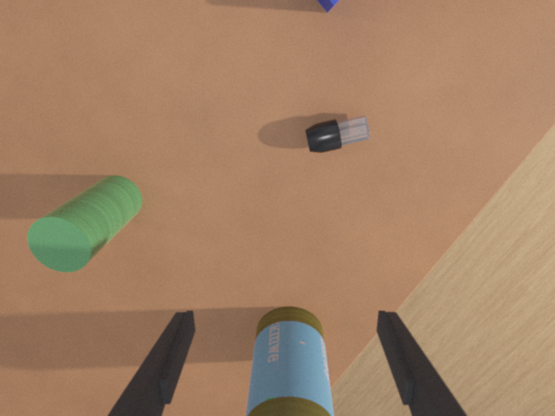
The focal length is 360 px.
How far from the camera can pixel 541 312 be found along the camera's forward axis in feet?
3.272

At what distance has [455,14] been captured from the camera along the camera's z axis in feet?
0.566

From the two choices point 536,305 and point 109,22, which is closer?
point 109,22

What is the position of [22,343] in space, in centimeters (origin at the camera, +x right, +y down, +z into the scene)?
(-18.8, 10.1, 26.3)

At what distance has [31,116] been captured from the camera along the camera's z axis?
19.8 cm

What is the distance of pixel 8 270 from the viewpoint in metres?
0.238

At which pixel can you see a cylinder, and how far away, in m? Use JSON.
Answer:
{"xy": [84, 224], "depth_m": 0.159}

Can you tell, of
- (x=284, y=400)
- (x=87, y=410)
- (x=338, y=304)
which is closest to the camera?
(x=284, y=400)

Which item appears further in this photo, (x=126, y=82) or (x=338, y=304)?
(x=338, y=304)

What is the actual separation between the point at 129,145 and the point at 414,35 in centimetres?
16.3

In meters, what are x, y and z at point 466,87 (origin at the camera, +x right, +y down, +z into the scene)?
(0.099, -0.063, 0.185)

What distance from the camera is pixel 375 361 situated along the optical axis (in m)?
1.085

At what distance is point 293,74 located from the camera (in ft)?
0.608

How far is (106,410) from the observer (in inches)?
11.30

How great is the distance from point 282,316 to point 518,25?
0.675 feet

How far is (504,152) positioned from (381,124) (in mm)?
71

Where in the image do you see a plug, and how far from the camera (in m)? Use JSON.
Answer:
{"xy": [336, 134], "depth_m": 0.182}

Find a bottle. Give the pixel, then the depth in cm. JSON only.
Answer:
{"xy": [289, 366], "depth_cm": 19.4}

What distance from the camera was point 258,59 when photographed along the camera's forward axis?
18.3cm

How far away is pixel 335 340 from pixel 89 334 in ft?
0.583
